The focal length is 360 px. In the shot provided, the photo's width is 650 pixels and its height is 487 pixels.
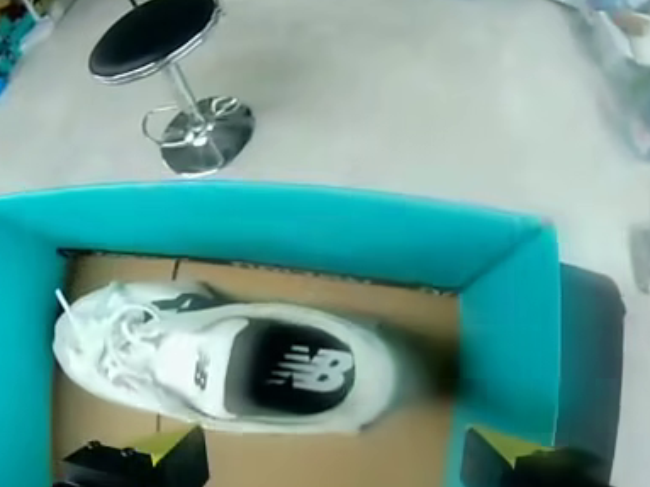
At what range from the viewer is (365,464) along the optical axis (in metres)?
0.246

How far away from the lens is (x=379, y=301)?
0.290 m

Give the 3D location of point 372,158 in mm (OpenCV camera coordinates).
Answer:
(162, -299, 1225)

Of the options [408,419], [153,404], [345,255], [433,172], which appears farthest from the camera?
[433,172]

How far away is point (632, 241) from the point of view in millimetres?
1086

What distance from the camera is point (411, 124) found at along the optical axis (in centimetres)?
126.7

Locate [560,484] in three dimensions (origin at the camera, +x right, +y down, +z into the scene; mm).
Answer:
(53, 52, 53)

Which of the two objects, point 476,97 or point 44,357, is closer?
point 44,357

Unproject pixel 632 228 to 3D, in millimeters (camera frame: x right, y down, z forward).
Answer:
(1286, -131, 1106)

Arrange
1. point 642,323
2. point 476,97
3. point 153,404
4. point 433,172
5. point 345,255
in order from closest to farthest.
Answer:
point 153,404 < point 345,255 < point 642,323 < point 433,172 < point 476,97

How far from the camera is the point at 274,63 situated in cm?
140.5

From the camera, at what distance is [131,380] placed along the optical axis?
19.5cm

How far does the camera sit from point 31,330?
0.251 meters

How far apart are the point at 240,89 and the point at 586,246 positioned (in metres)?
1.491

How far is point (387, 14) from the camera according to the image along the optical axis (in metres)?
1.501

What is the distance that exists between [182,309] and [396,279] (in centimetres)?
15.9

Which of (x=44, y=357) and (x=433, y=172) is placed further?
(x=433, y=172)

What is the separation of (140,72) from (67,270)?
0.644 metres

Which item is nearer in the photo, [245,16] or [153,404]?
[153,404]

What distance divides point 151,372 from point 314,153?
1126 millimetres

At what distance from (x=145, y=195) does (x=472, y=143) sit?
1.288 m

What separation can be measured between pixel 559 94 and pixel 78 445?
1.957 metres

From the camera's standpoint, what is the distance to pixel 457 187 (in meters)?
1.177
